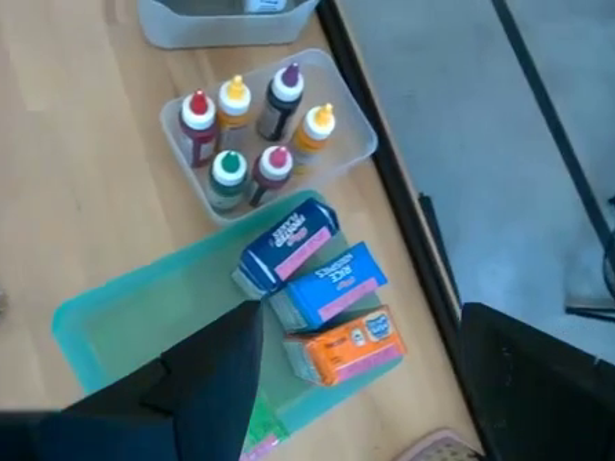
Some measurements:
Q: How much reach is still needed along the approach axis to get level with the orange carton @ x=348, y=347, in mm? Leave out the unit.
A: 197
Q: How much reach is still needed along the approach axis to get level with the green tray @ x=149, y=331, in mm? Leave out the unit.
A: 270
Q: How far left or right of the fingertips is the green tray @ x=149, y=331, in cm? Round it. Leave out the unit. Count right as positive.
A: -18
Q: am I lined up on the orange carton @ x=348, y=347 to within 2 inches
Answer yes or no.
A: No.
